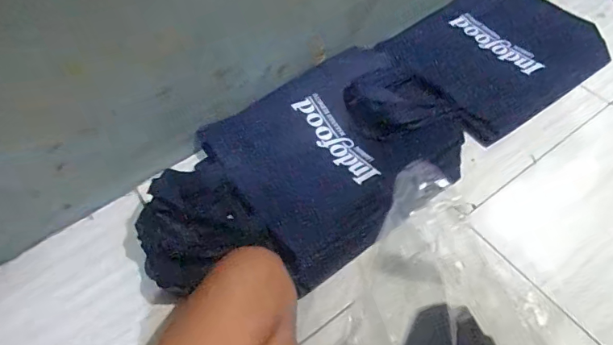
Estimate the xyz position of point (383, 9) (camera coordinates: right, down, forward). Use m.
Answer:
(0.156, -0.331, 0.915)

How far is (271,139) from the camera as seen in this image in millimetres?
803

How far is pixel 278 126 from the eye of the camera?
2.673 feet

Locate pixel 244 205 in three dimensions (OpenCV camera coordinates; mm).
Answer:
(-95, 50, 697)

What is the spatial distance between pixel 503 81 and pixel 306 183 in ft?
1.490

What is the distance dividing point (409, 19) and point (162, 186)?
2.073 feet

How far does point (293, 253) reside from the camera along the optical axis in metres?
0.680

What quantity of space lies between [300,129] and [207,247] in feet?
0.910

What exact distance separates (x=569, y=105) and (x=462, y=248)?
1.298ft

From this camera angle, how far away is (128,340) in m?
0.653

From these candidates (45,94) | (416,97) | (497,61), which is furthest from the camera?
(497,61)

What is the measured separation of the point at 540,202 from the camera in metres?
0.742

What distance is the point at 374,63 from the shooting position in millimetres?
855

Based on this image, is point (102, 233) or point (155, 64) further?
point (102, 233)

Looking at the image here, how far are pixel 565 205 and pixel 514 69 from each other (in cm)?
30.9

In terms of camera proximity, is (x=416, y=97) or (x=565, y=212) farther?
(x=416, y=97)

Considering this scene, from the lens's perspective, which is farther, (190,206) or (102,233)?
(102,233)

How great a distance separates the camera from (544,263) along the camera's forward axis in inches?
26.77

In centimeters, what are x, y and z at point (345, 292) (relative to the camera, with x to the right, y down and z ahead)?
(5.8, 17.7, 66.9)

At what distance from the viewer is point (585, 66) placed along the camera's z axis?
35.89 inches

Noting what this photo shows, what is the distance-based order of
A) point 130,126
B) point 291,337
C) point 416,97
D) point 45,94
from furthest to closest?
point 416,97, point 130,126, point 45,94, point 291,337

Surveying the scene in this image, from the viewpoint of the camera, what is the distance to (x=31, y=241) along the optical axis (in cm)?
73.2

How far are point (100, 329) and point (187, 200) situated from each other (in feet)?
0.749
